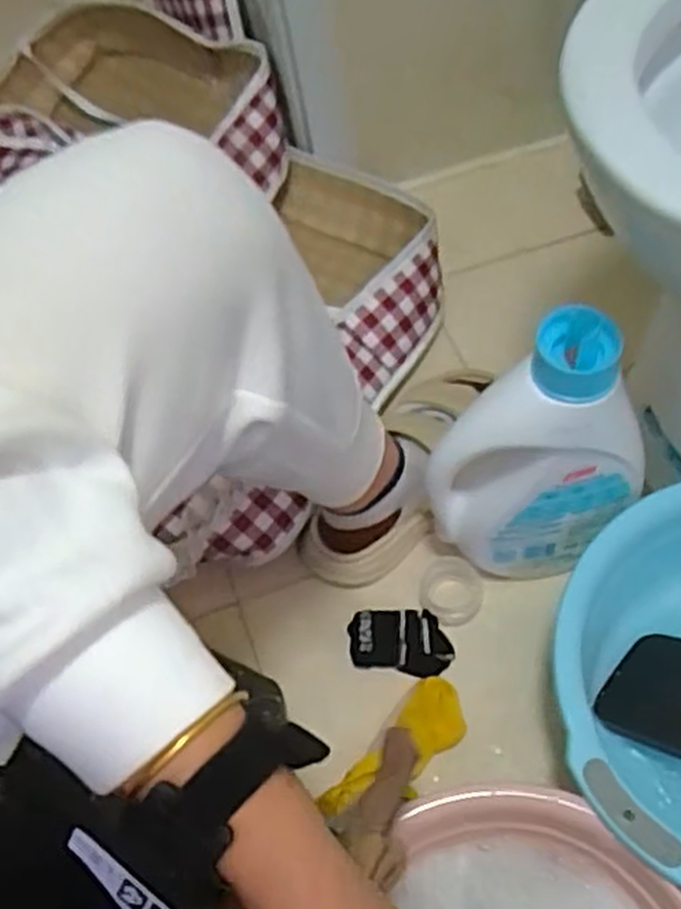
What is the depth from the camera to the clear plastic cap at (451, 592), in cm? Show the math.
Opposite edges: (451, 556), (451, 628)
Real size parallel to the image plane ≈ 6.5 cm
Size in pixels = 628 − 556 = 72 px
Focal length ≈ 850 px
Distance from the camera = focal length × real size ÷ size in pixels = 850 × 6.5 ÷ 72 = 76.7 cm
